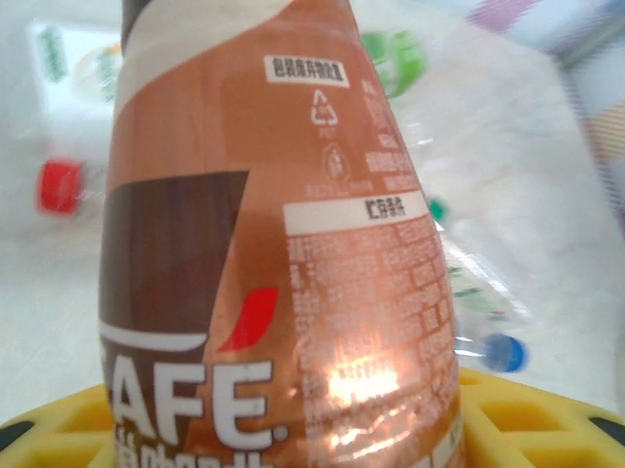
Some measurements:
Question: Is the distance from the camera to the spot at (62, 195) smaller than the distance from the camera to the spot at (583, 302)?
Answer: Yes.

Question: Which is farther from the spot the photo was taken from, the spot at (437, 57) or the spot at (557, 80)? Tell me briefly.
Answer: The spot at (557, 80) is more distant.

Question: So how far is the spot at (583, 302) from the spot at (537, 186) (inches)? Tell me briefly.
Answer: That's roughly 6.0 inches.

